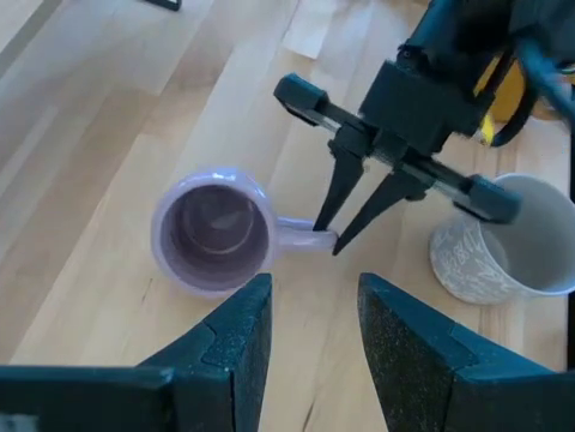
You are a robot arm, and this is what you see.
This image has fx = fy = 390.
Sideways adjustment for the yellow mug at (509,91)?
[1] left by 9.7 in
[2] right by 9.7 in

[2] right by 9.7 in

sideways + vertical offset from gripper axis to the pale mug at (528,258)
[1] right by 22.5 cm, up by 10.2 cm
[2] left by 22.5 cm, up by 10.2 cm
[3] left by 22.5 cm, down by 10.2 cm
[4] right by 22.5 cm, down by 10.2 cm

[4] right by 22.5 cm, down by 10.2 cm

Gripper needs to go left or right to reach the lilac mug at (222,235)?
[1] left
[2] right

[1] left

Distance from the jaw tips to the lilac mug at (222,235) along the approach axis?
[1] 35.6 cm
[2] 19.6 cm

[2] 19.6 cm

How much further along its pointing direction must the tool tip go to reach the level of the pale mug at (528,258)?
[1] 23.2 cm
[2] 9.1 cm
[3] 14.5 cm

[1] 23.2 cm

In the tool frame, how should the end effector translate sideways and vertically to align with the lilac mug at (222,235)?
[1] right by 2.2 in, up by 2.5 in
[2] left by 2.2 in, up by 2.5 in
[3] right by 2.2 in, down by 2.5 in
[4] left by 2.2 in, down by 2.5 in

[4] left by 2.2 in, down by 2.5 in

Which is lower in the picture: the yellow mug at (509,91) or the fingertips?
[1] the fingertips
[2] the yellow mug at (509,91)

[1] the fingertips

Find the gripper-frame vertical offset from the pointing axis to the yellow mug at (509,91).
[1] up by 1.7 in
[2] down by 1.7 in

[1] up by 1.7 in

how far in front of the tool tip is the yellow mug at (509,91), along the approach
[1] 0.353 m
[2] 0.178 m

[1] 0.353 m

